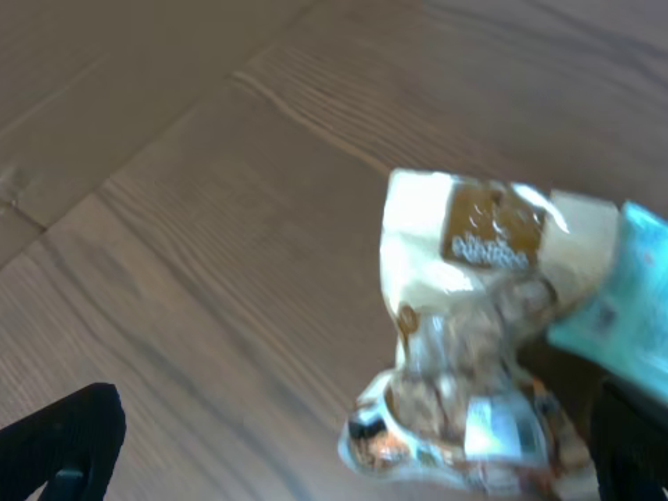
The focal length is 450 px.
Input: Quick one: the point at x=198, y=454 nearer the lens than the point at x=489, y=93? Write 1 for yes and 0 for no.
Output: 1
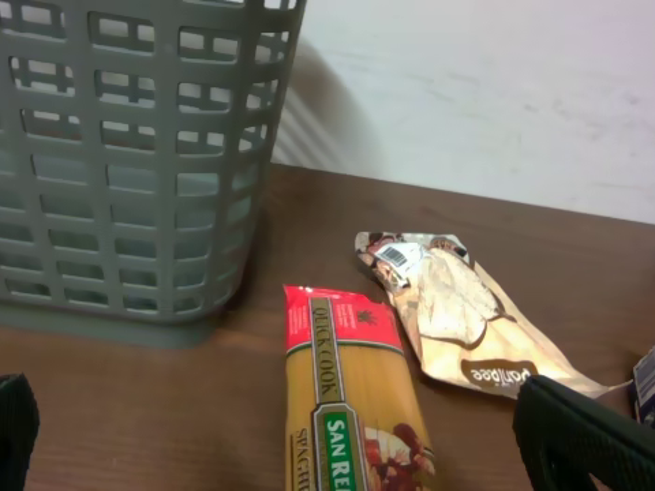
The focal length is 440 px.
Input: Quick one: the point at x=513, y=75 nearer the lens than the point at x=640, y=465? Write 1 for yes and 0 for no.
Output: 0
